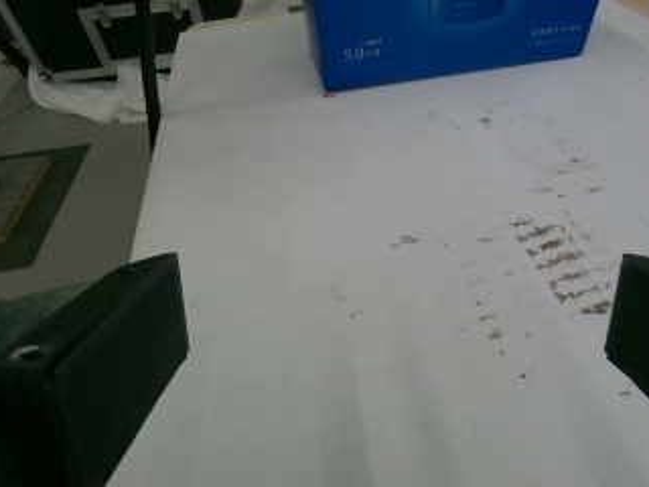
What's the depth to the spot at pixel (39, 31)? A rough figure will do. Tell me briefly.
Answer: It's roughly 68 inches from the lens.
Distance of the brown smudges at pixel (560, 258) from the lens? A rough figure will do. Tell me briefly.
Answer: Around 9 inches.
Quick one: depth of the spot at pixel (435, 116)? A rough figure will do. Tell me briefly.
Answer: Close to 14 inches.
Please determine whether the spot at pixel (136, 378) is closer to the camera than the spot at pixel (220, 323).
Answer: yep
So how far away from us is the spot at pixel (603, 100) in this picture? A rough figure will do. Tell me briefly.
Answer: I'd estimate 13 inches.
